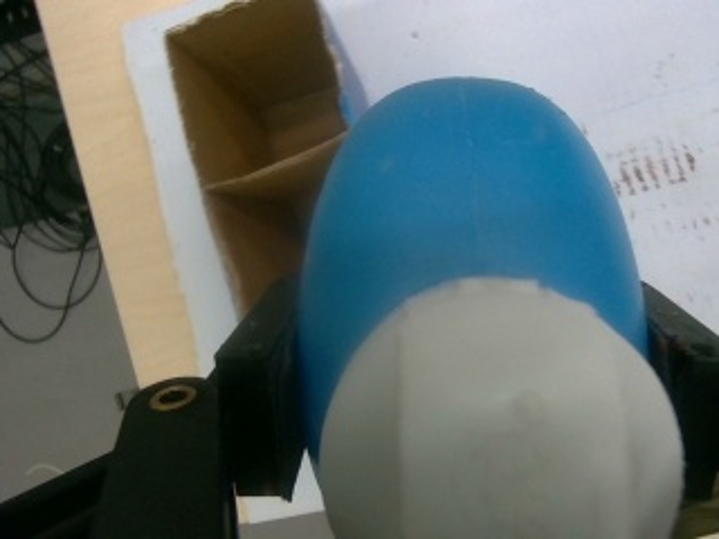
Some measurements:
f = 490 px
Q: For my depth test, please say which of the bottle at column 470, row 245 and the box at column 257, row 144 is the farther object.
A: The box.
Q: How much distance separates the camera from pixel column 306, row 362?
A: About 79 mm.
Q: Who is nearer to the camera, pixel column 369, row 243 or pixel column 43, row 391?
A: Pixel column 369, row 243.
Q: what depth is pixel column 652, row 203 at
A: About 406 mm.
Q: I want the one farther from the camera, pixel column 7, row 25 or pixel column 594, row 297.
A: Pixel column 7, row 25.
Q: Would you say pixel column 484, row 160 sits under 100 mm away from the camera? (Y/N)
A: Y.
